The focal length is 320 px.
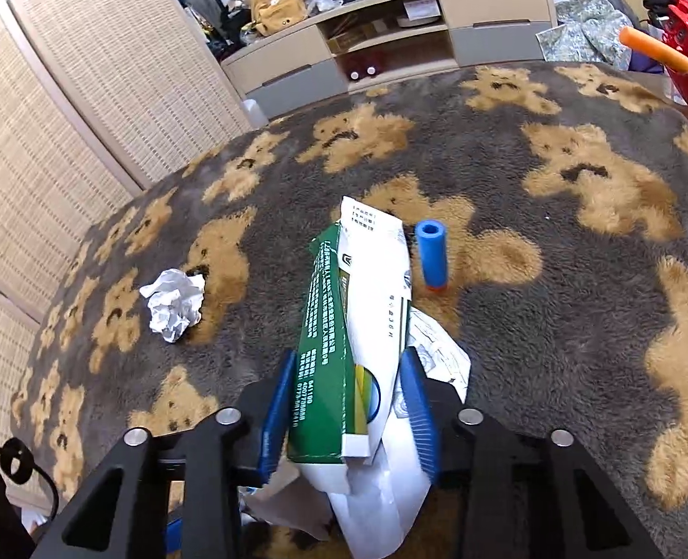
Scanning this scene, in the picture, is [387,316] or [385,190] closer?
[387,316]

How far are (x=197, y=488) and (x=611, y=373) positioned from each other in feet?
0.496

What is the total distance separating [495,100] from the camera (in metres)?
0.239

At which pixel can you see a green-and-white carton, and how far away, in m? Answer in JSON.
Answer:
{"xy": [347, 333], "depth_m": 0.112}

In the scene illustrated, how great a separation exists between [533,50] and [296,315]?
57.33 inches

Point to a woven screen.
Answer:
[38, 122]

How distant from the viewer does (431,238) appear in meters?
0.126

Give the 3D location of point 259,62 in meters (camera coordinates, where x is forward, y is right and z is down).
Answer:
(1.150, -0.383, -0.982)

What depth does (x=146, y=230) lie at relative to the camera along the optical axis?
37.2cm

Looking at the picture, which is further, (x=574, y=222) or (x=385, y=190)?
(x=385, y=190)

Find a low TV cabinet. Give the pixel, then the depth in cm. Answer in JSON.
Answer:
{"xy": [399, 39], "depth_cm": 107.4}

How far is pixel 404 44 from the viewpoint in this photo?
110.5 cm

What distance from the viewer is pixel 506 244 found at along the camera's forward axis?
0.505 ft

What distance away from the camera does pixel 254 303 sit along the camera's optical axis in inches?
7.89

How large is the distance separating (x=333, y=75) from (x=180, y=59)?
70.9 centimetres

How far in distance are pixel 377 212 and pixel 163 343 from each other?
0.621 ft

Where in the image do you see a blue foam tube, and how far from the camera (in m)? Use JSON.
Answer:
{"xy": [432, 261], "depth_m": 0.138}

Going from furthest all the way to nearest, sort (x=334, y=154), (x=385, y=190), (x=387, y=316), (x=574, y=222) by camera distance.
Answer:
(x=334, y=154) > (x=385, y=190) > (x=574, y=222) > (x=387, y=316)

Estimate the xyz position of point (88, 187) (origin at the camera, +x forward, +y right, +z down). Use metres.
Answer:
(0.559, -0.622, -0.223)

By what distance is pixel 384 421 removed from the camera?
3.86 inches

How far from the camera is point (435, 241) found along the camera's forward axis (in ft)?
0.416
